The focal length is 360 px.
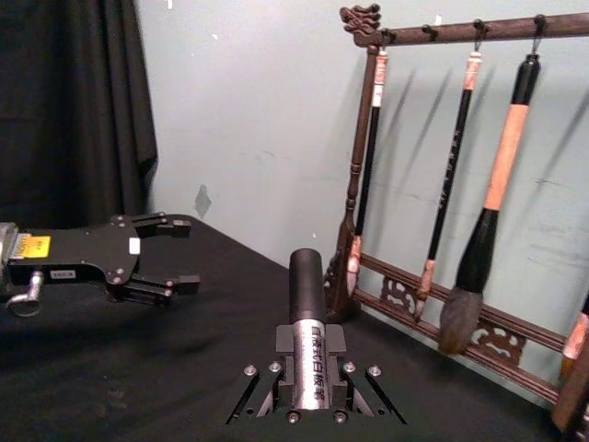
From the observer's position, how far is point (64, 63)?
0.846m

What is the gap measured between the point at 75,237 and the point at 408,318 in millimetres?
333

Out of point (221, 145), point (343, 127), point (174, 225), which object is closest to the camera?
point (174, 225)

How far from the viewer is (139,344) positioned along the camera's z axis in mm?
398

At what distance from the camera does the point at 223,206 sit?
2.418ft

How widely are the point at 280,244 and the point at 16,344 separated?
1.226 ft

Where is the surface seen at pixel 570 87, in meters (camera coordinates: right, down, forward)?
(0.232, -0.112, 0.299)

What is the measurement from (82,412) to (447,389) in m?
0.346

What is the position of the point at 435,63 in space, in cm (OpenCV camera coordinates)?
(15.1, -16.5, 37.7)

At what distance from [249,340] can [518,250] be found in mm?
299

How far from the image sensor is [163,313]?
1.504 ft

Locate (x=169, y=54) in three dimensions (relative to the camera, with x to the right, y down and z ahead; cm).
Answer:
(-27.1, -36.9, 79.8)

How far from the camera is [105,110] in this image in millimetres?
869

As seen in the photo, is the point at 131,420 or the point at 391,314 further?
the point at 391,314

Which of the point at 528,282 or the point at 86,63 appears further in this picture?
the point at 86,63

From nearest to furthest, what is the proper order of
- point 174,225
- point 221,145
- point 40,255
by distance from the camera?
1. point 40,255
2. point 174,225
3. point 221,145

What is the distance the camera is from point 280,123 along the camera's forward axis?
1.875 feet

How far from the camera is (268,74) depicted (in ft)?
1.879

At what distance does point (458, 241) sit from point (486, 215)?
0.341 ft

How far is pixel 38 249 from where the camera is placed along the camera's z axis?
30.2 cm

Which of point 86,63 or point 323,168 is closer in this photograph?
point 323,168

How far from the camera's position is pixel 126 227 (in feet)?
1.127

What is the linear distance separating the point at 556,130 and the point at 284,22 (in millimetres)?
387
